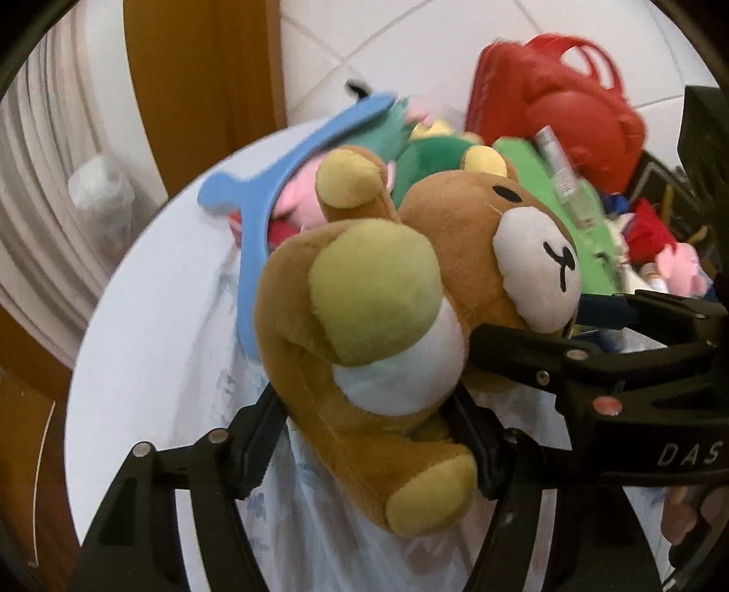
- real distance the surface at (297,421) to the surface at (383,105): 257 mm
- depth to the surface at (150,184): 742 mm
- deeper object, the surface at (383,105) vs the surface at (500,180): the surface at (383,105)
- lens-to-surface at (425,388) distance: 77 mm
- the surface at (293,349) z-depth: 82 mm
